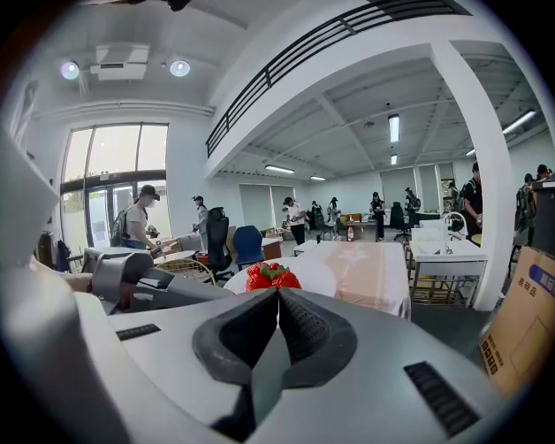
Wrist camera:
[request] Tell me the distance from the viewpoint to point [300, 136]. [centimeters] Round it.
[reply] The camera is 268 centimeters from point [300, 136].
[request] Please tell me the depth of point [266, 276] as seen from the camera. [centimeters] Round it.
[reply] Approximately 17 centimeters.
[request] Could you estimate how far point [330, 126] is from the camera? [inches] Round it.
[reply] Somewhere near 91 inches.
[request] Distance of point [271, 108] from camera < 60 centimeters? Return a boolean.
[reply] False
